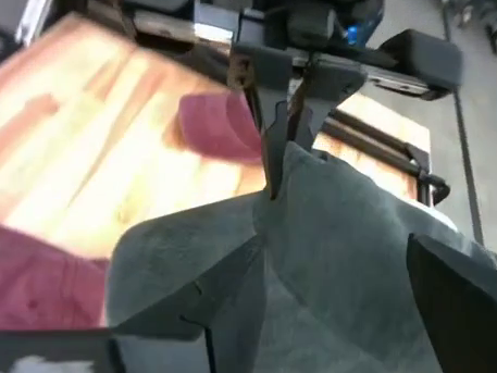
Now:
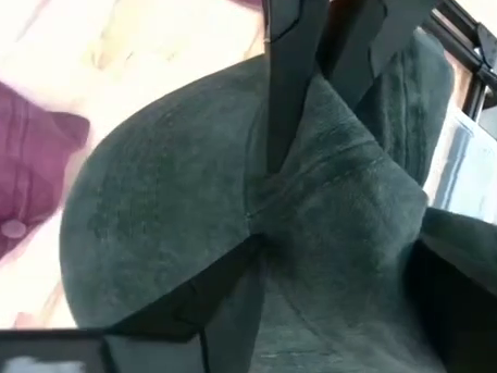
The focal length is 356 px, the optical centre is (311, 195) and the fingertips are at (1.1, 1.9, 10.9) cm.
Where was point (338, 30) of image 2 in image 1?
[295, 121]
